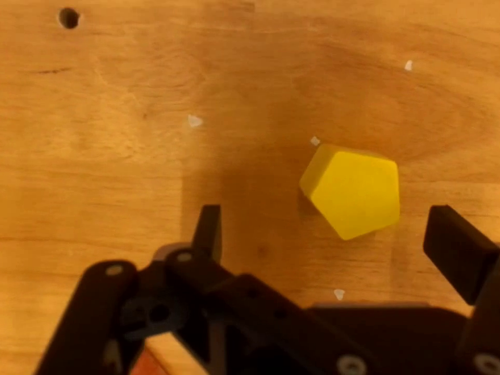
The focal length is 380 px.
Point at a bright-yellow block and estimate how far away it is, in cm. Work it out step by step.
Location: (348, 184)
Edge pixels: (300, 185), (399, 203)
Size in pixels = √((399 - 300)² + (203 - 185)²) = 101 px
True size ≈ 4.3 cm
Distance = focal length × true size / size in pixels = 380 × 4.3 / 101 = 16.2 cm
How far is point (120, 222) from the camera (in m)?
0.202
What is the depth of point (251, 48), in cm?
18.6
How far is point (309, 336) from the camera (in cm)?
7.4
